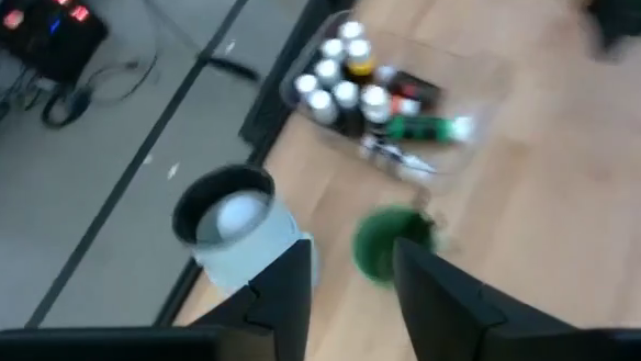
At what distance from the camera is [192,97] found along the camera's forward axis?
1.810 meters

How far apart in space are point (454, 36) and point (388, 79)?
147 millimetres

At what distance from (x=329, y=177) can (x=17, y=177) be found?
7.184ft

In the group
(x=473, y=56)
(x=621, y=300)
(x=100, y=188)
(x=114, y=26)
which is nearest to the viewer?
(x=621, y=300)

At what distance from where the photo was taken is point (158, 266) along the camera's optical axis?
1524 millimetres

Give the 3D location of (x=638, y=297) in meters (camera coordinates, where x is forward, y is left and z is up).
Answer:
(0.388, -0.350, -0.129)

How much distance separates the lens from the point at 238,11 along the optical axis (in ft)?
6.393

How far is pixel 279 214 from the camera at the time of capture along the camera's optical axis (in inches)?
13.27

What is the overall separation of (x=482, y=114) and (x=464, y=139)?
4.6cm

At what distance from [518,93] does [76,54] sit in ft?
7.738

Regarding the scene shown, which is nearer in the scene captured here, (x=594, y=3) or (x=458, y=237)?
(x=594, y=3)

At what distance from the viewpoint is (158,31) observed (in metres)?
2.041

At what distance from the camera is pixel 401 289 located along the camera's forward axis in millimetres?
96

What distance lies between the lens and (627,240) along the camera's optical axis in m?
0.409

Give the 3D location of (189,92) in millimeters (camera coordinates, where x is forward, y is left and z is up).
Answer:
(1826, 676, 451)

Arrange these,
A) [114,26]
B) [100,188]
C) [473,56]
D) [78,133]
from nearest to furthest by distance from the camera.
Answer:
[473,56] → [100,188] → [78,133] → [114,26]

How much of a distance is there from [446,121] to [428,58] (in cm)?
13.4

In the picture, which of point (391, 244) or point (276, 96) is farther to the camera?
point (276, 96)

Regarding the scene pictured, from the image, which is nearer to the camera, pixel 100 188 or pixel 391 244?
pixel 391 244

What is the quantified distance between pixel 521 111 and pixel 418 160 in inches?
6.38

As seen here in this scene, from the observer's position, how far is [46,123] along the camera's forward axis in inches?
79.19

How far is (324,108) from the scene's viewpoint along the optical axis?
452 mm

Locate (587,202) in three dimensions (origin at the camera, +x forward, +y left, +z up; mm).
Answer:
(434, -328, -27)
